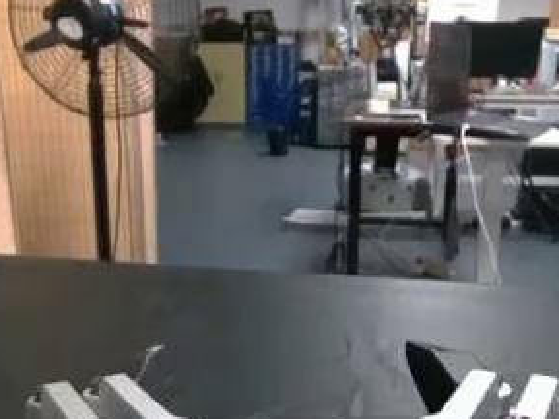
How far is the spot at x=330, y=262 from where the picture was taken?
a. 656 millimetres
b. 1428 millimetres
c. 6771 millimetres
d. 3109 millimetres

d

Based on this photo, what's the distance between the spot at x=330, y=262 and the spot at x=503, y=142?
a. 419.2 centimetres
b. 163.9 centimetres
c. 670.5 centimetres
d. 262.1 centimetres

b

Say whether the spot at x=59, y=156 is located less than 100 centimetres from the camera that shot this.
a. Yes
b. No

b

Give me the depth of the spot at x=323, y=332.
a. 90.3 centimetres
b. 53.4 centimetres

b

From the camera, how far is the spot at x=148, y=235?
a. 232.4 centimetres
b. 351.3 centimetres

a

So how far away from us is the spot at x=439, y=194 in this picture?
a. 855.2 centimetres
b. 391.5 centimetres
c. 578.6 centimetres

b

